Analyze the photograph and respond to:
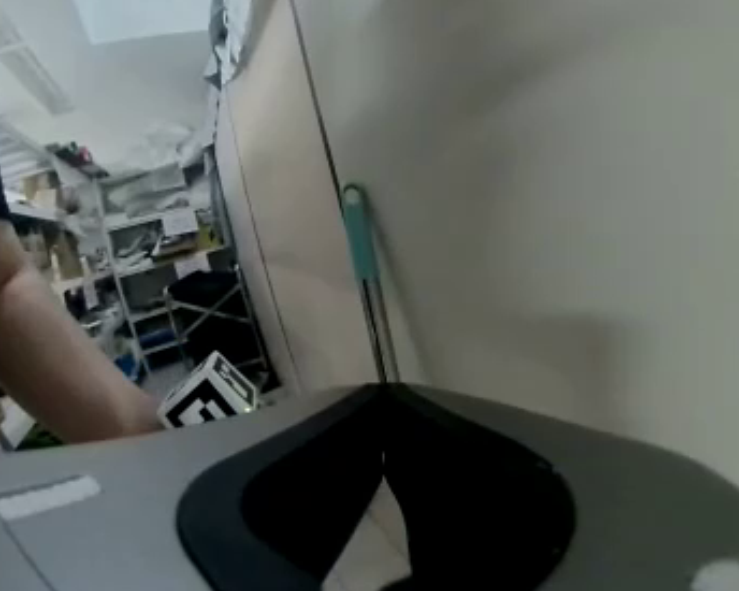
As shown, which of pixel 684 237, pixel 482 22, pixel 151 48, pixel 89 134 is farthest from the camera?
pixel 89 134

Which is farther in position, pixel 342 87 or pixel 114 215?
pixel 114 215

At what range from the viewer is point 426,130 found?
20.3cm

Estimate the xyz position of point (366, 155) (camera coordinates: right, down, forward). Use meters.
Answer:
(-0.004, -0.129, 0.283)

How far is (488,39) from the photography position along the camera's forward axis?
13.0 cm

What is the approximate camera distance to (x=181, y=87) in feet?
6.796

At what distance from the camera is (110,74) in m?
1.650

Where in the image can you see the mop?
(364,241)

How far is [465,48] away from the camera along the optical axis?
14.5 centimetres

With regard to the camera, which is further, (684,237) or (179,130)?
(179,130)

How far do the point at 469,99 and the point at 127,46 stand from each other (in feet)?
8.554

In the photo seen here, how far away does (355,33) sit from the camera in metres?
0.220

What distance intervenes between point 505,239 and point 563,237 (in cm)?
3.9

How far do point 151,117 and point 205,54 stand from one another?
0.784 m

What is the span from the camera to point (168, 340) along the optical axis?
2683mm

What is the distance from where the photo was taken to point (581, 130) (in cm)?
11.6

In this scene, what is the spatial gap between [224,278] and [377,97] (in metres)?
2.084

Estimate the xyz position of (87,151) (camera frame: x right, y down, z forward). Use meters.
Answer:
(-2.243, -1.004, 1.930)
